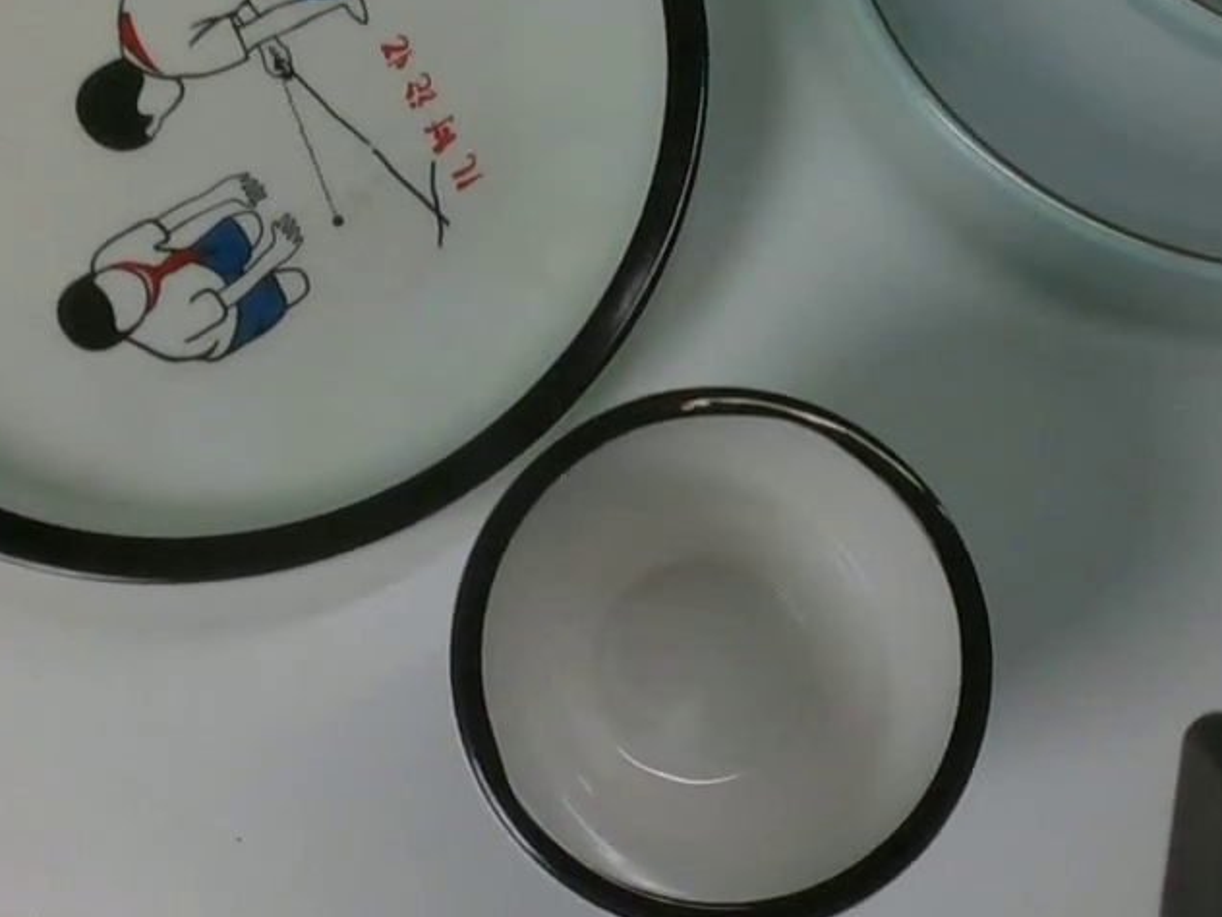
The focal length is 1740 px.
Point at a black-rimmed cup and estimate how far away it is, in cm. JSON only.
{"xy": [722, 639], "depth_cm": 31.5}
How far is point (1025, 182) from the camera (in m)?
0.320
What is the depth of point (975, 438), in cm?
33.0
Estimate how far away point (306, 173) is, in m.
0.331
